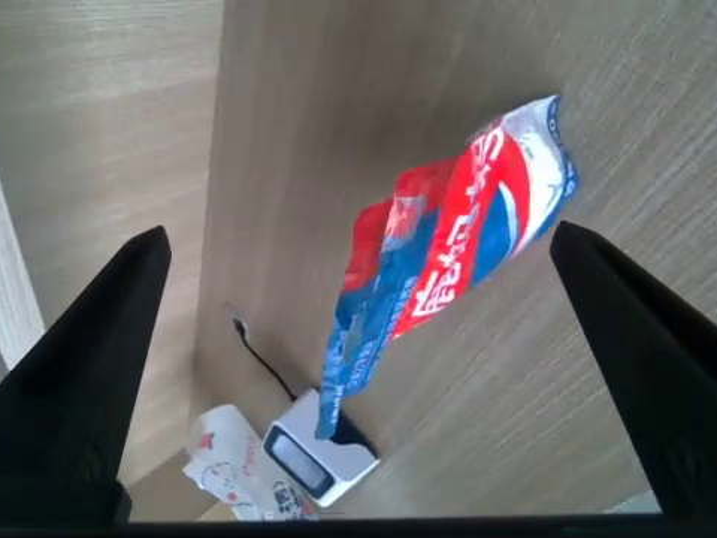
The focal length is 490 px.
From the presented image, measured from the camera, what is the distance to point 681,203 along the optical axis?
244 millimetres

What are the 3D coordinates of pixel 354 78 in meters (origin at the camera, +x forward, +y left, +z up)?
(0.348, 0.003, 0.136)

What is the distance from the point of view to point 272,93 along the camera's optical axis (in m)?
0.415

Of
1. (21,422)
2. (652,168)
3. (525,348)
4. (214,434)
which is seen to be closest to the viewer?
(21,422)

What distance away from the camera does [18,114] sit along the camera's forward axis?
308 mm

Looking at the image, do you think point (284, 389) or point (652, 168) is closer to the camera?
point (652, 168)

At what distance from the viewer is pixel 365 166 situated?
37.4cm

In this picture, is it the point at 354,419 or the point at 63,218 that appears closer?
the point at 63,218

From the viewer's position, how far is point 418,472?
0.476 metres

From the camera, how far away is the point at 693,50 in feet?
0.720

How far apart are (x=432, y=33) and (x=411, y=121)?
0.056 m

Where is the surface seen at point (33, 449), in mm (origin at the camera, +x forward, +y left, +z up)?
(63, 45, -25)

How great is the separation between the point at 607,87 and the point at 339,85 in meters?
0.184

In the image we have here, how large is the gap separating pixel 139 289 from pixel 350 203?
1.015 ft

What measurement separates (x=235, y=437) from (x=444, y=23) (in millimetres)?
594

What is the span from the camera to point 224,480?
0.629m

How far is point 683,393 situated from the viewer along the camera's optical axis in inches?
3.24

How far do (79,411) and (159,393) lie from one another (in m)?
0.769

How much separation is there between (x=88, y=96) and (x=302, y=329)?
0.979 ft

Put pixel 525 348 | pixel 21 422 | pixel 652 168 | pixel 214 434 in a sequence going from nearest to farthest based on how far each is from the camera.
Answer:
pixel 21 422 → pixel 652 168 → pixel 525 348 → pixel 214 434

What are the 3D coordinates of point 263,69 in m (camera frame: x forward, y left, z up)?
(0.410, 0.081, 0.171)

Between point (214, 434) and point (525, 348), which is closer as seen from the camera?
point (525, 348)

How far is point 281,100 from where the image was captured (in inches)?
16.20
